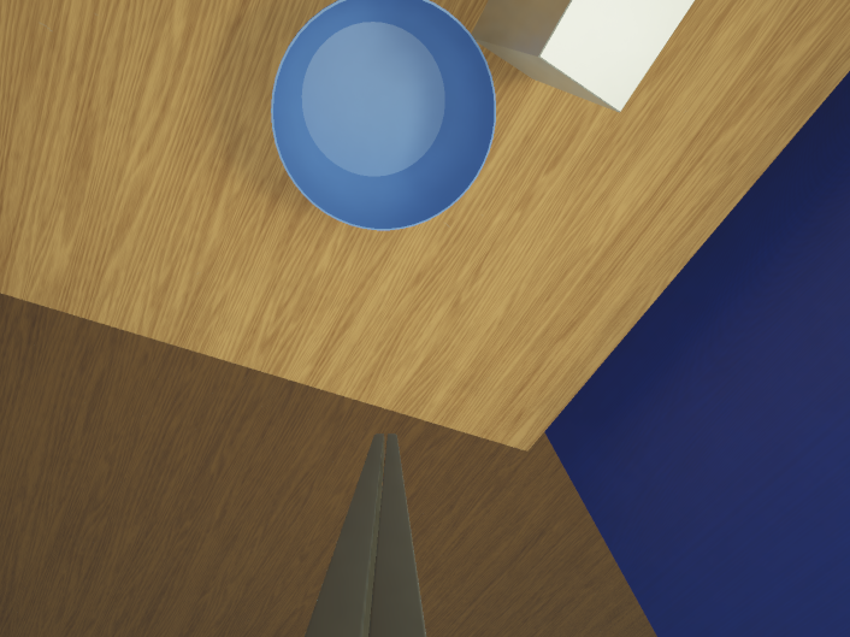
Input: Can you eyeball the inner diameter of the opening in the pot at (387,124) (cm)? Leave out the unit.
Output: 17
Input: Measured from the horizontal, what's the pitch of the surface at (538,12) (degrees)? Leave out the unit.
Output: 90
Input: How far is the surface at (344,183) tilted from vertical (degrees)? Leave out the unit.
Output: 26
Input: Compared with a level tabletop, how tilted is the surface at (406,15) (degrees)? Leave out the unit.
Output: 66
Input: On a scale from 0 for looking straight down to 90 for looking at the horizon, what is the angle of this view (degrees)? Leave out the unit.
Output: 34
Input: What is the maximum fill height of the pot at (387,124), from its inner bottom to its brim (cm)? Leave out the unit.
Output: 8
